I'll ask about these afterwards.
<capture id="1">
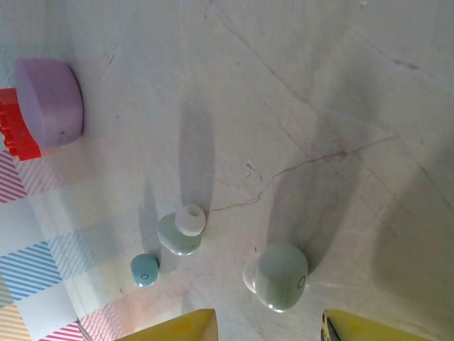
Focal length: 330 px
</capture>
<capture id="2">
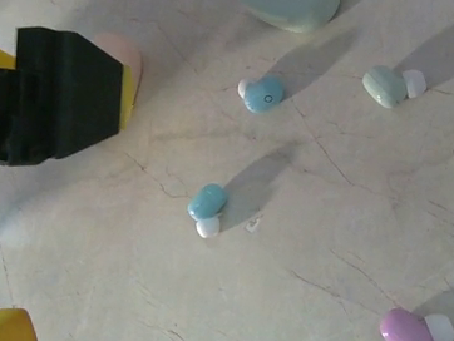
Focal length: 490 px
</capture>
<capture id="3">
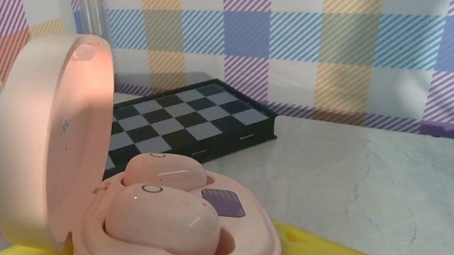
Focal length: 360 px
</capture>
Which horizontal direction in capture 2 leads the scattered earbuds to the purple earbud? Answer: right
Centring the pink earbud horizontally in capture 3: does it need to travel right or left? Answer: right
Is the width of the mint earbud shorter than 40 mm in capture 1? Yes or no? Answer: yes
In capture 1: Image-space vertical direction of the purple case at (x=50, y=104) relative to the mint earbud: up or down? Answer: up
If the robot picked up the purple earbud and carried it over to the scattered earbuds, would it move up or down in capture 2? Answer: up
